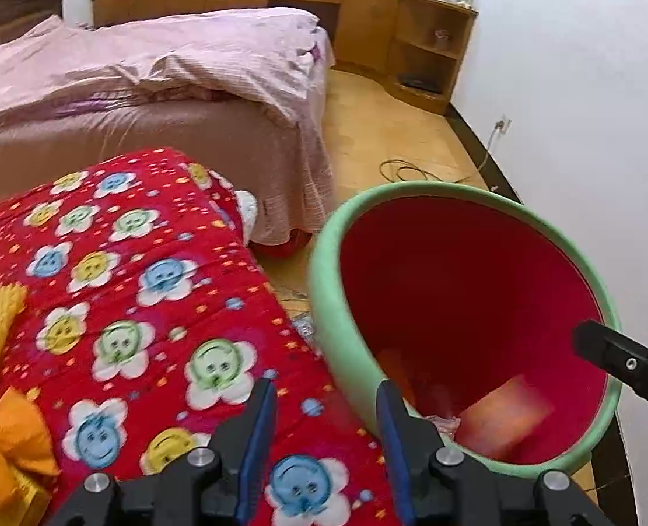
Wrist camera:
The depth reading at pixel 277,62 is 71 cm.
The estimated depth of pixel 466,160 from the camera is 177 cm.
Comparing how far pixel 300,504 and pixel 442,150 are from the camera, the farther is pixel 442,150.
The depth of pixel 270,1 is 234 cm.
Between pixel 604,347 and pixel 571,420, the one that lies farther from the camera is pixel 571,420.
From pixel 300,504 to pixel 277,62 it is 81 cm.
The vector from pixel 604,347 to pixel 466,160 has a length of 186 cm.
